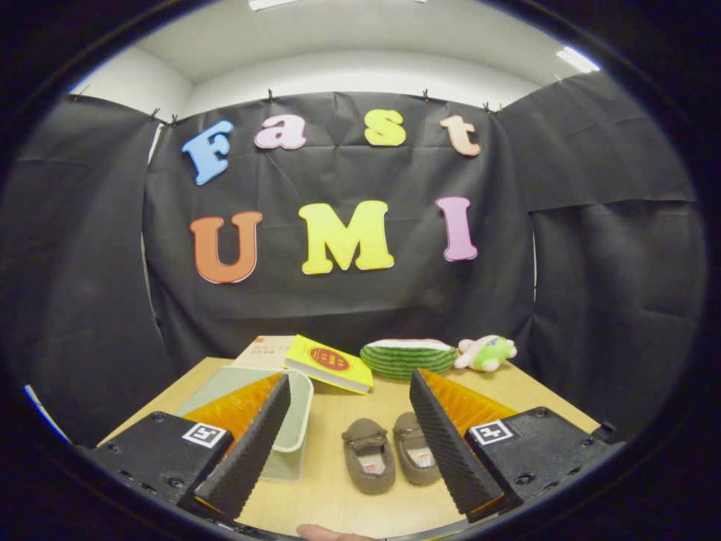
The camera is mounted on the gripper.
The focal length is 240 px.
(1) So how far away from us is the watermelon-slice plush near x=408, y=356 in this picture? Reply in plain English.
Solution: The image puts the watermelon-slice plush near x=408, y=356 at a depth of 63.2 centimetres.
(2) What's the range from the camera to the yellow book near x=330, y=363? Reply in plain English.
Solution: The yellow book near x=330, y=363 appears at a camera distance of 65.4 centimetres.
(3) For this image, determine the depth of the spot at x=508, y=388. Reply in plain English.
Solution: Seen from the camera, the spot at x=508, y=388 lies at a depth of 55.2 centimetres.
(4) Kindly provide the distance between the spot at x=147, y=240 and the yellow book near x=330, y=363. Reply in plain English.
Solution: Taking depth into account, the spot at x=147, y=240 and the yellow book near x=330, y=363 are 105.6 centimetres apart.
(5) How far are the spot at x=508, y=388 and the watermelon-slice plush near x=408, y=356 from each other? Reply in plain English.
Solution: The distance from the spot at x=508, y=388 to the watermelon-slice plush near x=408, y=356 is 35.9 centimetres.
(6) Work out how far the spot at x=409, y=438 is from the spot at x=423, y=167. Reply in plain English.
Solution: Taking depth into account, the spot at x=409, y=438 and the spot at x=423, y=167 are 106.8 centimetres apart.
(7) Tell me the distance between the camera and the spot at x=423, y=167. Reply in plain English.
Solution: The scene depth at the spot at x=423, y=167 is 93.3 centimetres.
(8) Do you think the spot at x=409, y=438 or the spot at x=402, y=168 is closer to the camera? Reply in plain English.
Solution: Comparing the spot at x=409, y=438 with the spot at x=402, y=168, the nearer to the camera is the spot at x=409, y=438.
